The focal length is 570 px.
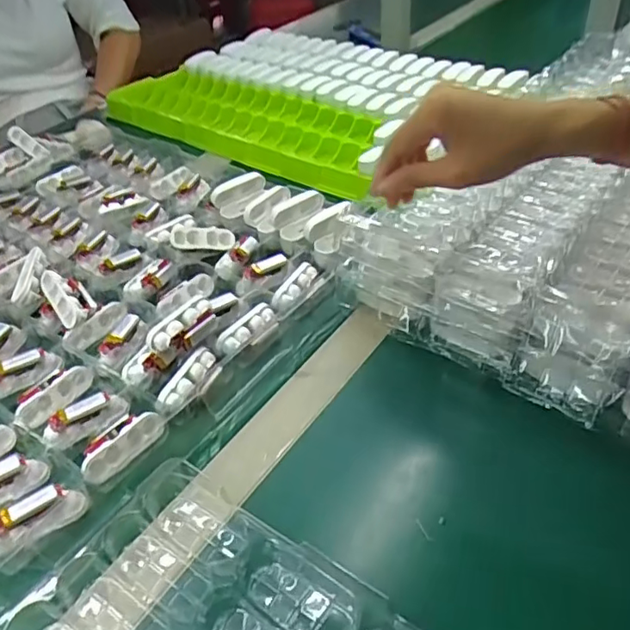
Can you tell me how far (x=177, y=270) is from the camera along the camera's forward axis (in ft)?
1.805

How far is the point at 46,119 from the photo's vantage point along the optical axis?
3.302 feet

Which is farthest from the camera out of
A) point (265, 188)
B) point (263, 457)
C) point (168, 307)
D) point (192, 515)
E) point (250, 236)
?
point (265, 188)

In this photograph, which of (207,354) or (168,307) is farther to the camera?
(168,307)

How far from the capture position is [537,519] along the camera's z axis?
1.244 ft

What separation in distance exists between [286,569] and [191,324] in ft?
0.690

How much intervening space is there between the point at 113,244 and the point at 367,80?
49.0 centimetres

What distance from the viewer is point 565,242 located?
0.456 metres

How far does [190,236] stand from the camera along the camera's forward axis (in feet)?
1.847

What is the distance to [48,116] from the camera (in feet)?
3.299

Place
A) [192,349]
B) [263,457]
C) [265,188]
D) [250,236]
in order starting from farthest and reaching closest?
[265,188] > [250,236] > [192,349] > [263,457]

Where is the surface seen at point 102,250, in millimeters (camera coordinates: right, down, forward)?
(-227, -70, 614)

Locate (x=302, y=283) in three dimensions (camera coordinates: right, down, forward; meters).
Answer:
(-0.012, -0.030, 0.546)

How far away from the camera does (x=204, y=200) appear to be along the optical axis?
0.668 m

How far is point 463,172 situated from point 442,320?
113 millimetres

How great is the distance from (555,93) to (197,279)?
531mm

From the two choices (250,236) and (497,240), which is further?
(250,236)

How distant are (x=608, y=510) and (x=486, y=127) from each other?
0.870 ft

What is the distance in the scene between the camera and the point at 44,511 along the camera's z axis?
368mm

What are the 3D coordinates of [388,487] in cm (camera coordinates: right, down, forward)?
(4.9, 11.5, 38.3)

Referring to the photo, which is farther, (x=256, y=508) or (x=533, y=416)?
(x=533, y=416)

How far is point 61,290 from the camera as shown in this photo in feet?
1.665

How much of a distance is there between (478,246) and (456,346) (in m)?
0.084
